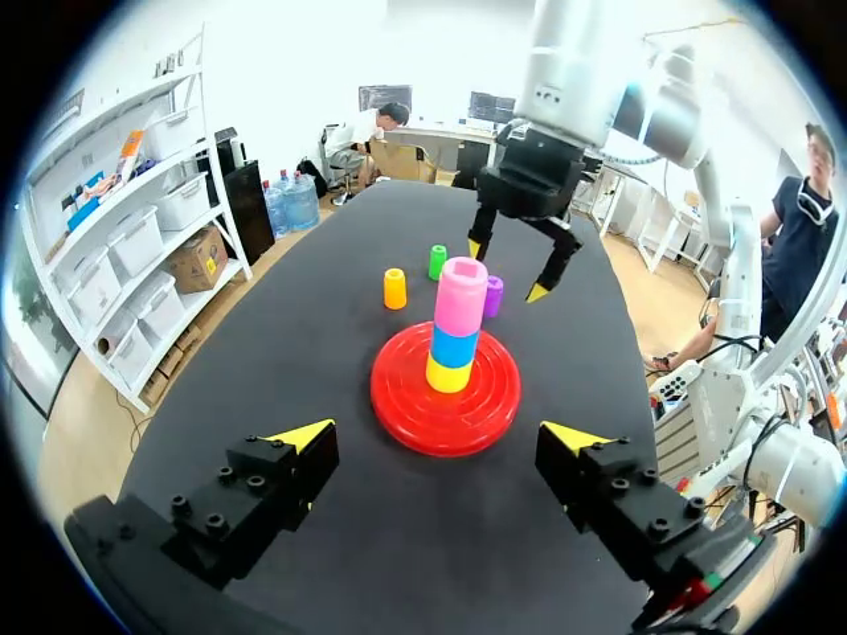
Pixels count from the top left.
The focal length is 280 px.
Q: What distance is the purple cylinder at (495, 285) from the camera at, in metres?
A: 0.378 m.
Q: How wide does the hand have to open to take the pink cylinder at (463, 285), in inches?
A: 1.4 in.
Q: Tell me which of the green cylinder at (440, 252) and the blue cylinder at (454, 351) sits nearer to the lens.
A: The blue cylinder.
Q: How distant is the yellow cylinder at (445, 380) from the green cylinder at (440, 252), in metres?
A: 0.224 m.
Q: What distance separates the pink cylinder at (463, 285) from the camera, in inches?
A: 7.8 in.
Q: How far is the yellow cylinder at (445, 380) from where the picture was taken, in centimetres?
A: 27.4 cm.
